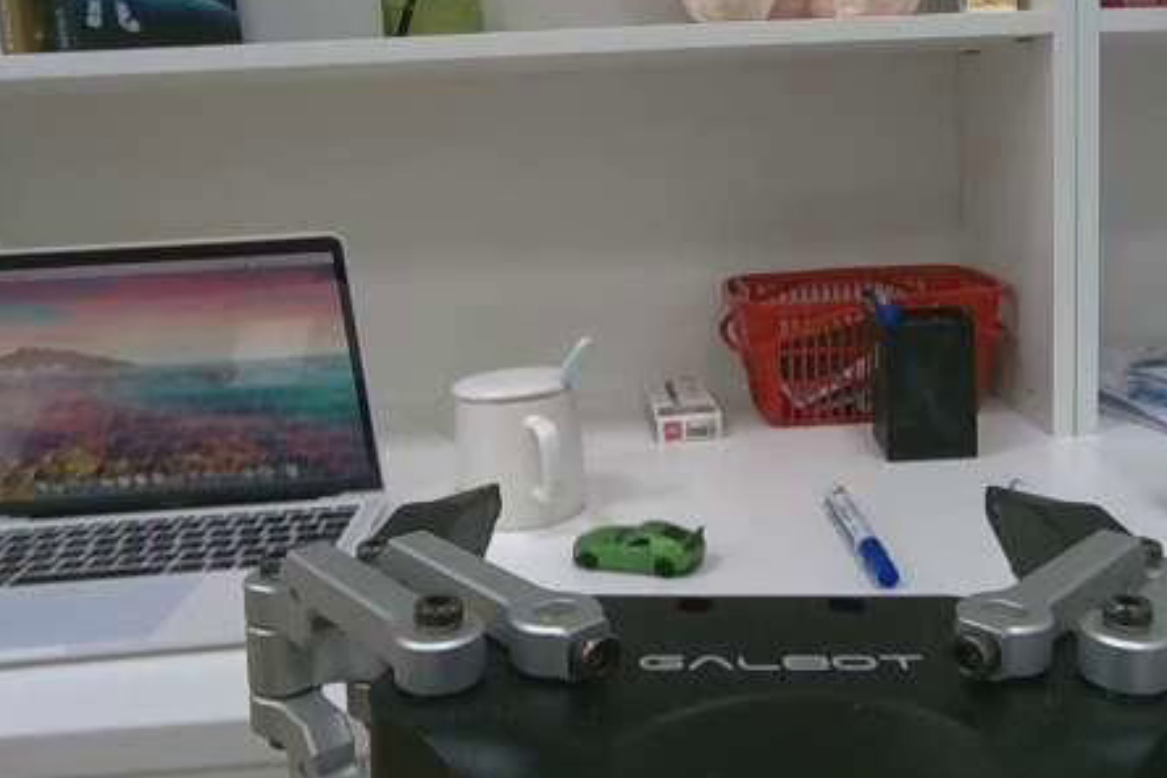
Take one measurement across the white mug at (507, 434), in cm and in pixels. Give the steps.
Real size ≈ 8.4 cm
Endpoints: (456, 434), (579, 434)
Apparent size = 579 - 456 = 123 px
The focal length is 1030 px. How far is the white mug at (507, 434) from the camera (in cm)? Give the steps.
Depth = focal length × real size / apparent size = 1030 × 8.4 / 123 = 70.3 cm
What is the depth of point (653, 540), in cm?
61.7
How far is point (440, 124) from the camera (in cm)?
100.8
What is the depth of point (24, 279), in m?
0.660
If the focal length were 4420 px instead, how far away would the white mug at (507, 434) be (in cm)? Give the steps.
Depth = focal length × real size / apparent size = 4420 × 8.4 / 123 = 301.9 cm
